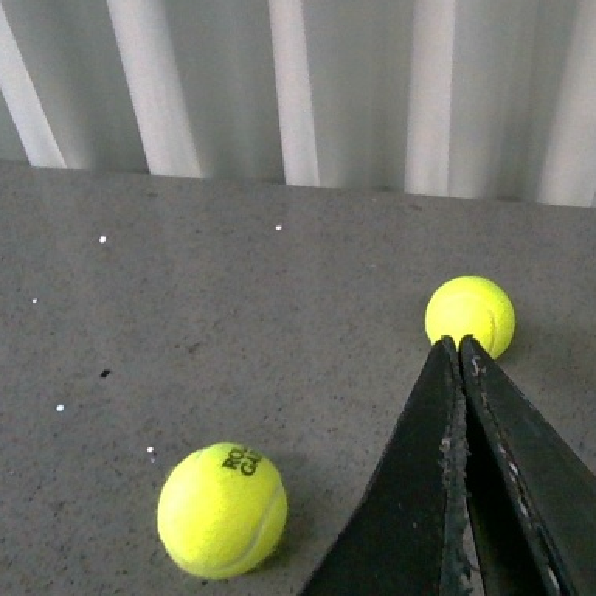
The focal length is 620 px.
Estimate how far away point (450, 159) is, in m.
0.647
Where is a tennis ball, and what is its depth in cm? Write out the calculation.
Location: (224, 503)
Edges: (177, 466), (266, 555)
Size in pixels = √((266 - 177)² + (555 - 466)²) = 126 px
Real size ≈ 6.5 cm
Depth = focal length × real size / size in pixels = 620 × 6.5 / 126 = 32.0 cm
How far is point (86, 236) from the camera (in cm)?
59.7
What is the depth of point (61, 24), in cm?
61.9
